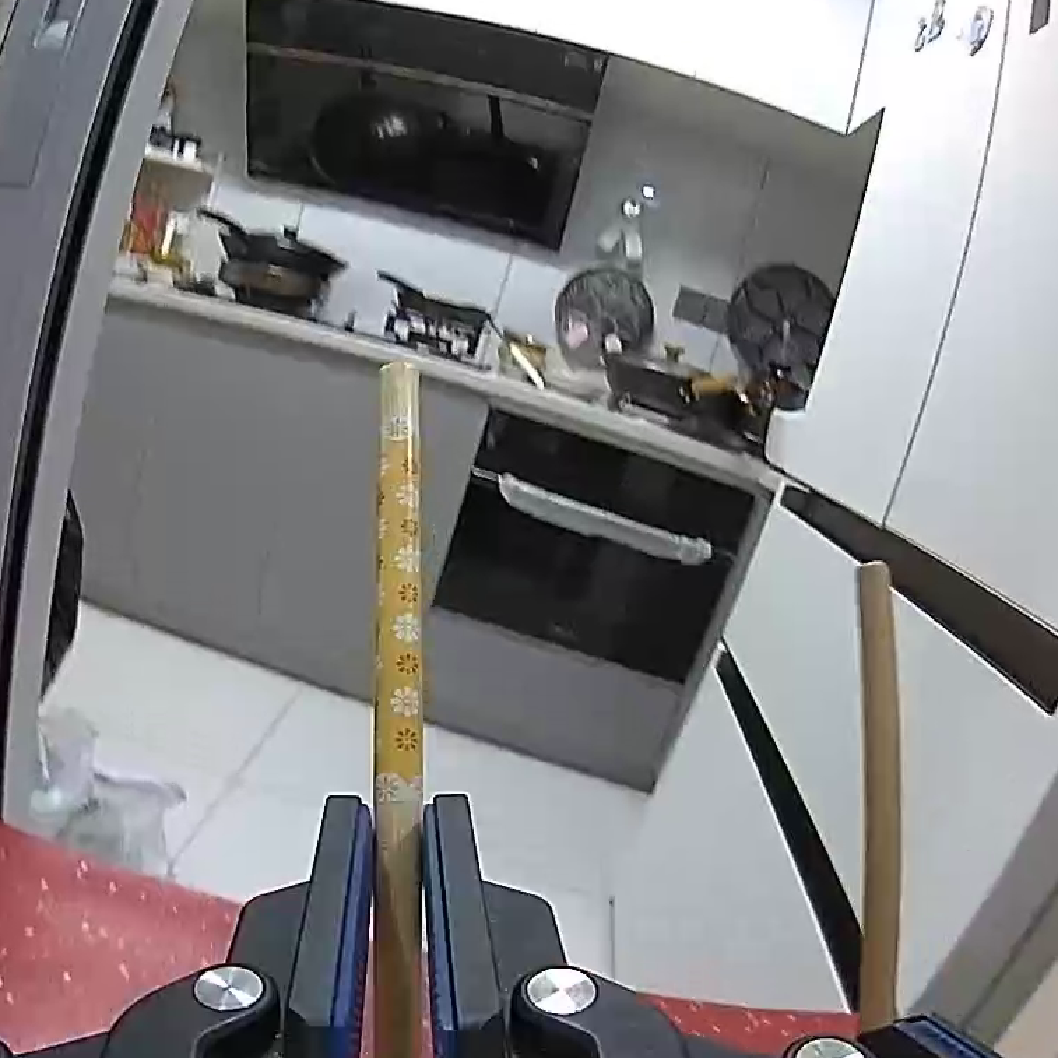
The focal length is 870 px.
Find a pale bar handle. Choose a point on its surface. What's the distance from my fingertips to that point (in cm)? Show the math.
Where the fingertips would meet: at (399, 824), depth ≈ 13.1 cm
Pale bar handle: at (607, 520), depth ≈ 170.3 cm
Ahead = object depth - fingertip depth = 170.3 - 13.1 = 157.2 cm
Right of the fingertips ≈ 41.6 cm
Down from the fingertips ≈ -19.3 cm
Straight-line distance = √(ahead² + right² + down²) = √(157.2² + 41.6² + (-19.3)²) = 163.8 cm
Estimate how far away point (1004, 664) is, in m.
0.51
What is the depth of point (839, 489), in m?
0.96
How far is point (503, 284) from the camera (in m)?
2.08
